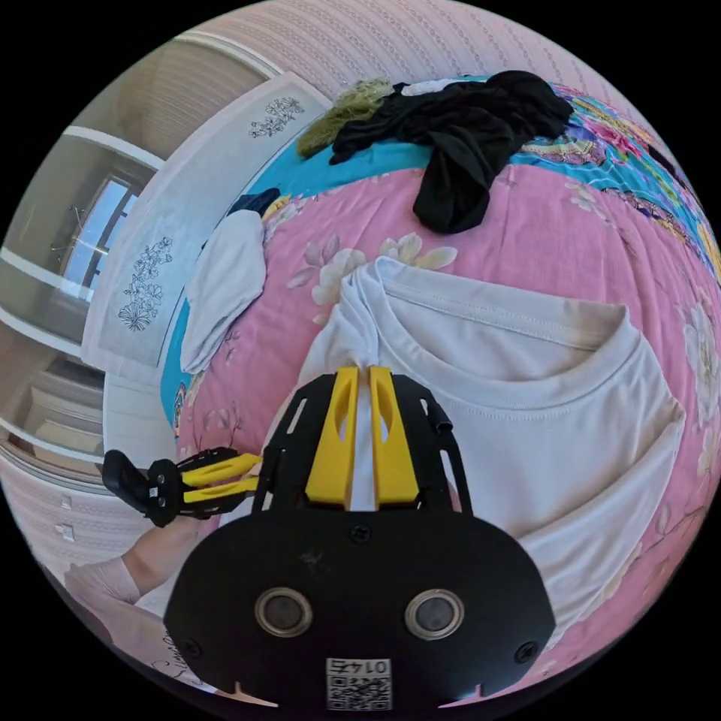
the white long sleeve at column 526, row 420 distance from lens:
11 centimeters
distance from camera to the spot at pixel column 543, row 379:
10 centimeters
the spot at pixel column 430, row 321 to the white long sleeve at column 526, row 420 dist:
10 centimeters
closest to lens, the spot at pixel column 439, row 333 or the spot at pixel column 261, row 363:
The spot at pixel column 439, row 333
